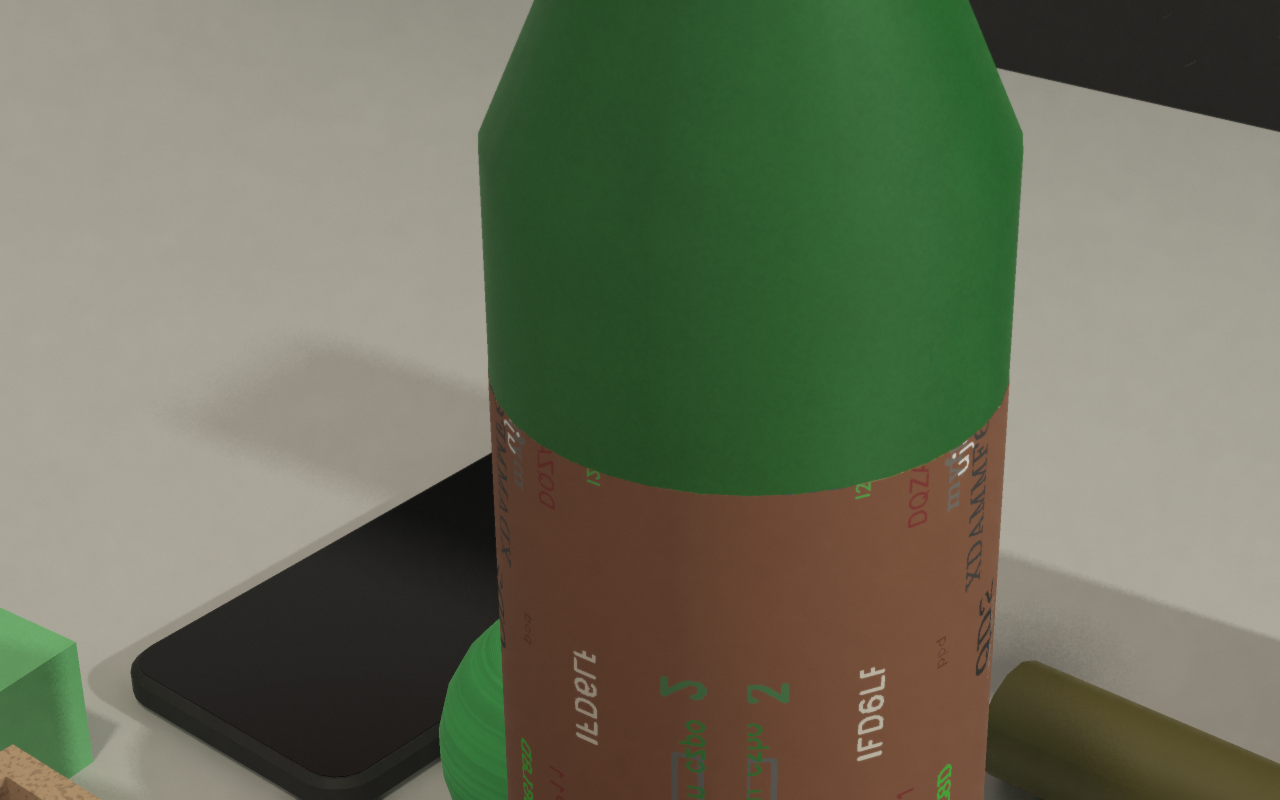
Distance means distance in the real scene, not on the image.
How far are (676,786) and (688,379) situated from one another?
6.7 cm

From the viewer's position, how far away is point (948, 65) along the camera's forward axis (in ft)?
1.147

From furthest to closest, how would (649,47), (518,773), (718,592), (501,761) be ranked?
(501,761) → (518,773) → (718,592) → (649,47)

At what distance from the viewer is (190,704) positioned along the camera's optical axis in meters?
0.559

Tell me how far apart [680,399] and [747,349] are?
0.040 feet

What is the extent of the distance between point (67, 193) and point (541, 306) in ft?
1.535

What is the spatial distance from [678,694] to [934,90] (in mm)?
93

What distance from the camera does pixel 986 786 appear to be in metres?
0.544

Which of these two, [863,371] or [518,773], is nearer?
[863,371]

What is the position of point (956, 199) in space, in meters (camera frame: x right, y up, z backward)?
(0.041, 0.026, -0.349)

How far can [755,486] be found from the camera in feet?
1.172

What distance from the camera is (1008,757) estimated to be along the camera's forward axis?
530mm

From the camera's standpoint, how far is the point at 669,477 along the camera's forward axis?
35.9cm

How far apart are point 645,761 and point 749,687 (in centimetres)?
2.2

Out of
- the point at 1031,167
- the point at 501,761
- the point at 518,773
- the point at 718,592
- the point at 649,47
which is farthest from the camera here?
the point at 1031,167

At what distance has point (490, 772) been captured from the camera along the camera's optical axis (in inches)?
19.34

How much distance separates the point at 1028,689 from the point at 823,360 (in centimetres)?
20.0

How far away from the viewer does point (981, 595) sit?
39.1 centimetres

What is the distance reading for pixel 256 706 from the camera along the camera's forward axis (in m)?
0.557

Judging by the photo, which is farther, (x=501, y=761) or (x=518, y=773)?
(x=501, y=761)

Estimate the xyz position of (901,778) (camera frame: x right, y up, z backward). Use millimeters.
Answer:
(38, -55, -390)

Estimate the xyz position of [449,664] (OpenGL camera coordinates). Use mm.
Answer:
(-41, -56, -570)
